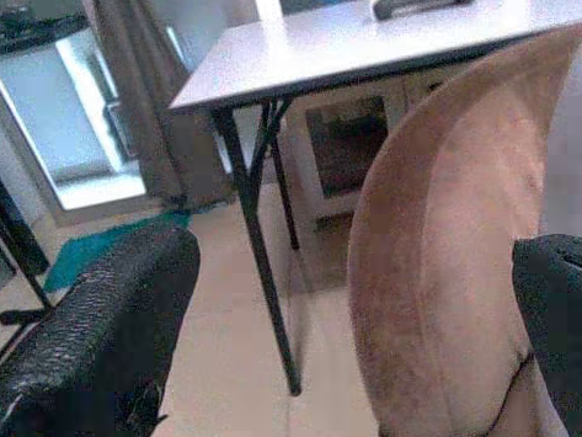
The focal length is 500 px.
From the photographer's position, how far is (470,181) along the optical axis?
0.53 metres

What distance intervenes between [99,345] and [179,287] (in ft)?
0.09

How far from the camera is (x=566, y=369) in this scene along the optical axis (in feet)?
0.26

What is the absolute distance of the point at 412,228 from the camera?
19.60 inches

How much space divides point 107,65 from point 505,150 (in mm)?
1317

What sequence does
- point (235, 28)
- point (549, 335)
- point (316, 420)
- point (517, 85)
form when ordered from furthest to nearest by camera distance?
point (235, 28)
point (316, 420)
point (517, 85)
point (549, 335)

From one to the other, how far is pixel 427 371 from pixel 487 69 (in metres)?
0.38

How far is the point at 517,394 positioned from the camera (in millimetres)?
573

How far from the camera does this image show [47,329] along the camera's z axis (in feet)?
0.21

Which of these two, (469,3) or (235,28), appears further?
(235,28)

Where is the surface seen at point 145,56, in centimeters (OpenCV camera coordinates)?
(-42.6, -47.8, 149.1)

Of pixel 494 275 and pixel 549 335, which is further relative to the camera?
pixel 494 275

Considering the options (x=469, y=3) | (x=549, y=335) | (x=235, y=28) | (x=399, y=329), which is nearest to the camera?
(x=549, y=335)

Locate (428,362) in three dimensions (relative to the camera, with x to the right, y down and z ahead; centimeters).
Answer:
(13.2, 13.8, 47.1)

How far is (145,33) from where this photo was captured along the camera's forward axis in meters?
1.46

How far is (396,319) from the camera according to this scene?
475 millimetres

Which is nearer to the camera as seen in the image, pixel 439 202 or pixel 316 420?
pixel 439 202

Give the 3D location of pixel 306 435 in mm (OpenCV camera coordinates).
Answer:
(33, 432, 998)

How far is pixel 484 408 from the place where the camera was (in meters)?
0.51

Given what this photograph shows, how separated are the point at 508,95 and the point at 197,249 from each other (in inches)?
22.44

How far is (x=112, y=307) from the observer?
0.07m

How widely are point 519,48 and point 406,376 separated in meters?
0.44

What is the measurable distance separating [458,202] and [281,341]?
592 mm
